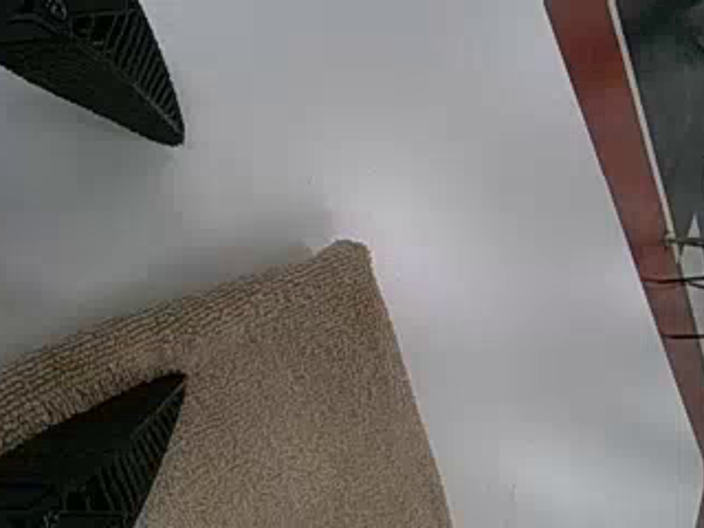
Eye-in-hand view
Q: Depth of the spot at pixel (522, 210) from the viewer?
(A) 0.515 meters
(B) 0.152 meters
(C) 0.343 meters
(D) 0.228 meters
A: (C)
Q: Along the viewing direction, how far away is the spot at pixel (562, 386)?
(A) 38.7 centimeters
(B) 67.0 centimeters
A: (A)
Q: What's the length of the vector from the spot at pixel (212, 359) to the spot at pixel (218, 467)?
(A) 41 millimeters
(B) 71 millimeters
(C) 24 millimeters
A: (A)
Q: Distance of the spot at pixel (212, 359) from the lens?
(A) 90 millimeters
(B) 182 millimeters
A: (B)
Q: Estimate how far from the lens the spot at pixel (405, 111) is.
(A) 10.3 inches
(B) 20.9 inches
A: (A)
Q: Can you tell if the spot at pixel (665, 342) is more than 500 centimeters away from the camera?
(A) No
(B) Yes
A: (A)
